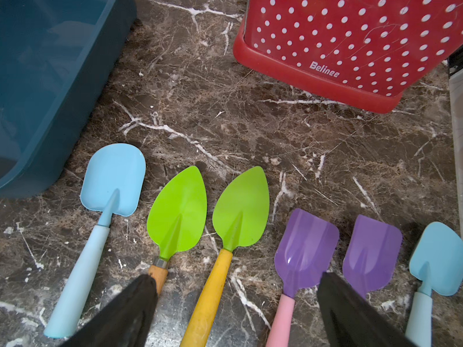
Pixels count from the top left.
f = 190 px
Operator: Suppose this picture is shown in a mirrored, selfie-style preview. Does the yellow handle @ 211,298 appear on the right or left side of the red dotted toaster @ 351,45?
Robot: right
Operator: If something is placed just right of the red dotted toaster @ 351,45 in the picture, is it on the side of the red dotted toaster @ 351,45 that faces the yellow handle @ 211,298?
Robot: no
Operator: Which is safer from a crop that removes the bottom part of the photo, the red dotted toaster @ 351,45 or the yellow handle @ 211,298?
Robot: the red dotted toaster
